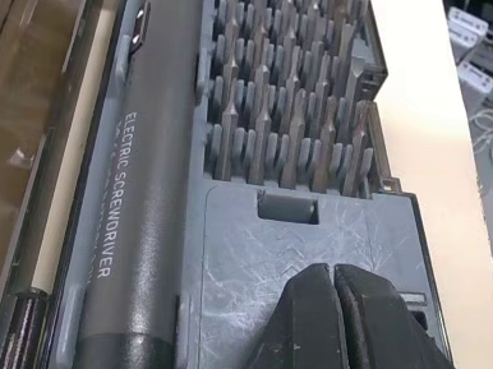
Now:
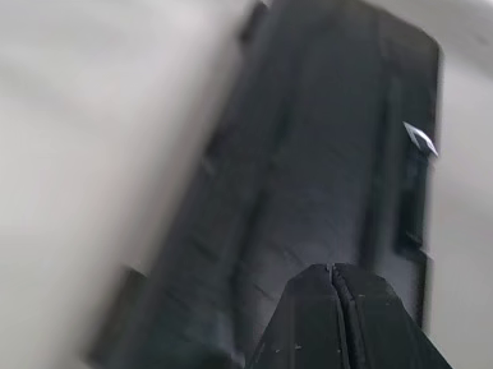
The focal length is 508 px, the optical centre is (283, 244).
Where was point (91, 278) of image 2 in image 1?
out of view
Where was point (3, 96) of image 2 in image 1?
out of view
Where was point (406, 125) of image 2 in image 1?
moved
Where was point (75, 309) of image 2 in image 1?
out of view
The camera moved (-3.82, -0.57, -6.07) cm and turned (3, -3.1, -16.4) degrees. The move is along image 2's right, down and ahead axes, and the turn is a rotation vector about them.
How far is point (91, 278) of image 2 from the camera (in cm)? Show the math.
Match in image 1: out of view, so can't triangulate
Depth ≈ 14.2 cm
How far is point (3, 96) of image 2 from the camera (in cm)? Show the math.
Match in image 1: out of view, so can't triangulate
Depth ≈ 16.2 cm
